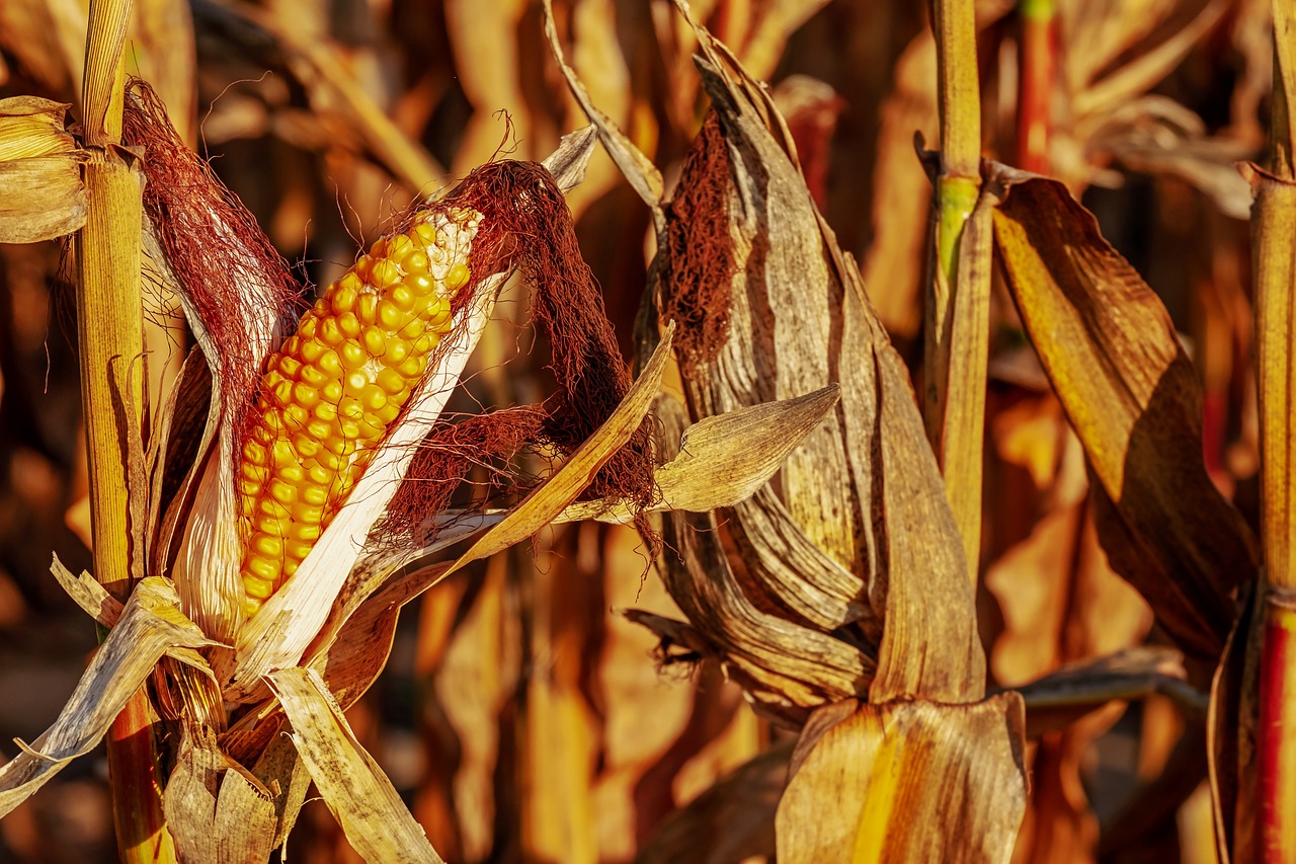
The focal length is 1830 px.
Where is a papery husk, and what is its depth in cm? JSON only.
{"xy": [225, 335], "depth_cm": 63.8}
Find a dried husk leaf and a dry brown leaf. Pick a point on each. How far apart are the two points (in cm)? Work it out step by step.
Dried husk leaf: at (861, 420), depth ≈ 74.3 cm
Dry brown leaf: at (1124, 409), depth ≈ 80.5 cm
Offset in the image plane ≈ 12.3 cm
Depth offset = 80.5 - 74.3 = 6.2 cm
Distance = √(offset in the image plane² + depth offset²) = √(12.3² + 6.2²) = 13.8 cm
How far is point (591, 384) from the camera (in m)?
0.681
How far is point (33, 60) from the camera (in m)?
0.943
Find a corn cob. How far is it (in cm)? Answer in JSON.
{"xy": [345, 391], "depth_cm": 62.3}
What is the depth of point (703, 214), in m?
0.736
